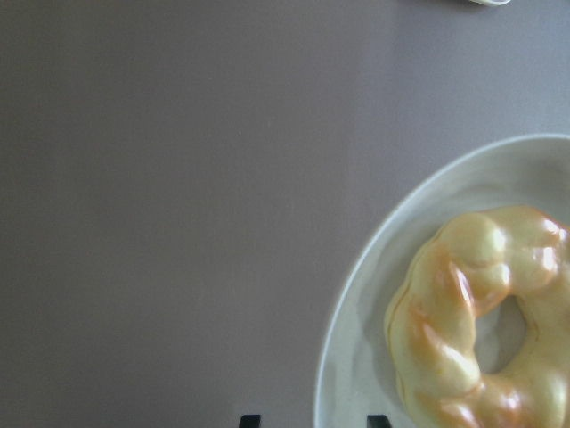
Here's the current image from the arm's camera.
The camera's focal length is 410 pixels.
Prompt: Which is the far one, point <361, 119> or point <180, 109>?
Response: point <361, 119>

Prompt: Tell me the distance from the camera to point <235, 278>. Use millimeters. Digits only.
Response: 358

Prompt: Is the separation between point <440, 22> and the camera under 800 mm? True or false?
Response: True.

Prompt: Please tell me the depth of point <375, 27> as seen from the camera. Use millimeters. Digits only.
Response: 380

Prompt: Between point <180, 109> and point <361, 119>, how far is it, in millimeters? Digits only.
Response: 163

Prompt: Please tell me the depth of point <329, 260> as seen from the camera. Use millimeters. Digits only.
Response: 387

